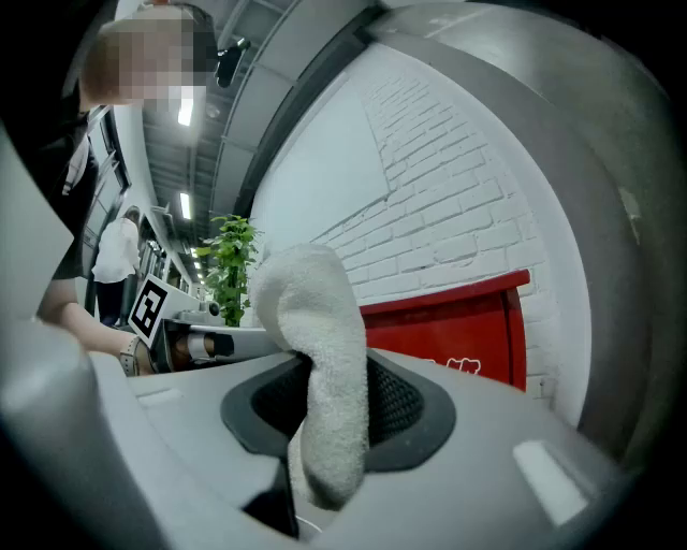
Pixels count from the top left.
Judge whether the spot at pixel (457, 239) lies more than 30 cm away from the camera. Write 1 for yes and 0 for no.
1
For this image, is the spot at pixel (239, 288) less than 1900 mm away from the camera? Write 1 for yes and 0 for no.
1
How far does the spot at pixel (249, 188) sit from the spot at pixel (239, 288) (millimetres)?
2709 mm
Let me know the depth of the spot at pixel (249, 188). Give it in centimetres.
292.6 cm
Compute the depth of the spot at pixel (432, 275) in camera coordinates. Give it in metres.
0.437 m
